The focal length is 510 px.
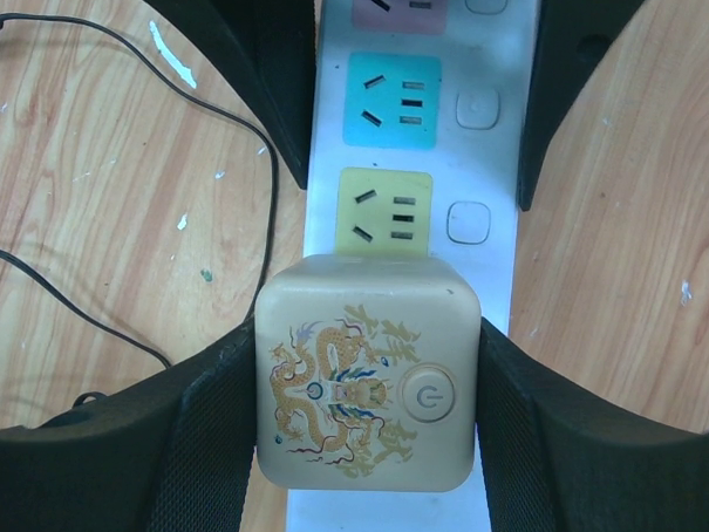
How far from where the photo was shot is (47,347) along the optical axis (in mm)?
234

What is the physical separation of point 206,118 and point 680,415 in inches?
9.53

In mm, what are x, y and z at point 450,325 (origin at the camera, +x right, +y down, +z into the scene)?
(23, 14, 120)

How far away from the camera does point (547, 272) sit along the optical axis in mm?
211

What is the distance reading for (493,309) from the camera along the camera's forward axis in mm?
184

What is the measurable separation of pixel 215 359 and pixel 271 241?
0.114 meters

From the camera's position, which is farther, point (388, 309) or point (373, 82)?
point (373, 82)

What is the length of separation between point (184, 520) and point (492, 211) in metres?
0.138

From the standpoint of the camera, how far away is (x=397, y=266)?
147 mm

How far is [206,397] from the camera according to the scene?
100 millimetres

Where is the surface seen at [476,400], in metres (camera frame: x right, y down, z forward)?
(0.032, 0.035, 0.129)

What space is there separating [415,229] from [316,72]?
2.65 inches

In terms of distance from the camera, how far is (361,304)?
0.398ft

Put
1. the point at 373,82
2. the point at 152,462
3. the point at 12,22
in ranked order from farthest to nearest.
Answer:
the point at 12,22 → the point at 373,82 → the point at 152,462

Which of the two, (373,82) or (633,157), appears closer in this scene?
(373,82)

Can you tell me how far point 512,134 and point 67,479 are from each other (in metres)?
0.167

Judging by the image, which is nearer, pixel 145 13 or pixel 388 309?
pixel 388 309

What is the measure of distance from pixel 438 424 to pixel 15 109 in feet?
0.743

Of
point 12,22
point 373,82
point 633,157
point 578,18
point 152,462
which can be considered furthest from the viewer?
point 12,22

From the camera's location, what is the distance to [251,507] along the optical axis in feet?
0.753

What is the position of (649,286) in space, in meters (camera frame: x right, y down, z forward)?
(0.127, 0.009, 0.207)

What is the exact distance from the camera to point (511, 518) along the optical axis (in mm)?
95

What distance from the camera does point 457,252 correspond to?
183 mm
